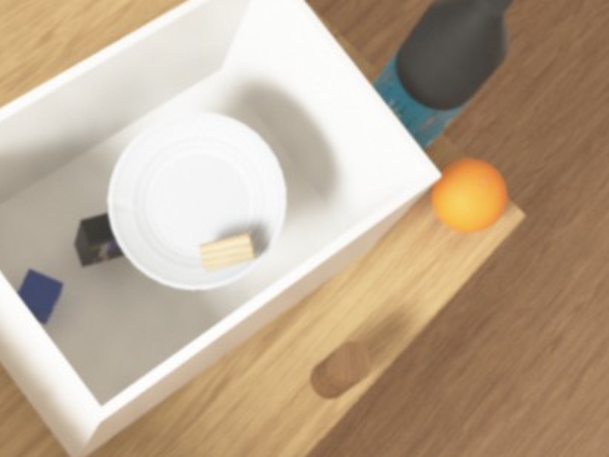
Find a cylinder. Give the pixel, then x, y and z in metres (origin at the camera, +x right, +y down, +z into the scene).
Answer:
(341,370), at (0.035, 0.136, 1.186)

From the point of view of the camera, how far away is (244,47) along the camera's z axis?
1.28 m

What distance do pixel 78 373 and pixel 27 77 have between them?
317mm

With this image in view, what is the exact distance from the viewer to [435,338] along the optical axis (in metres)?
2.12

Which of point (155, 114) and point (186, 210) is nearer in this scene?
point (186, 210)

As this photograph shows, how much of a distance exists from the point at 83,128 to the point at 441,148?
1.347ft

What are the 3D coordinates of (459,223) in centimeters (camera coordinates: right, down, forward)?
(16.4, -0.5, 131.7)

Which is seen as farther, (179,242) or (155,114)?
(155,114)

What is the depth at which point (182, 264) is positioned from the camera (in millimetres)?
1141

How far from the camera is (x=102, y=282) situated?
1.24m

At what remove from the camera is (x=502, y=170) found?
7.416 ft

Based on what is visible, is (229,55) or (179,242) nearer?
(179,242)

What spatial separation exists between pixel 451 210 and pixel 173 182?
1.040 ft

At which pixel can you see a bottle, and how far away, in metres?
(447, 59), 1.147 metres

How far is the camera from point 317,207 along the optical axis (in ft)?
4.36

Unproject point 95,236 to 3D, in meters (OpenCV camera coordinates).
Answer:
(-0.197, 0.008, 1.176)

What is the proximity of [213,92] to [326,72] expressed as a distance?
20.4 centimetres

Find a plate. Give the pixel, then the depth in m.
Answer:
(195, 196), 1.155 m

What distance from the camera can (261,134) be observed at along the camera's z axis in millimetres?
1338

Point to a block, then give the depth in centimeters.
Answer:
(227, 251), 109.5 centimeters

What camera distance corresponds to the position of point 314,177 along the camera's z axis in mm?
1319
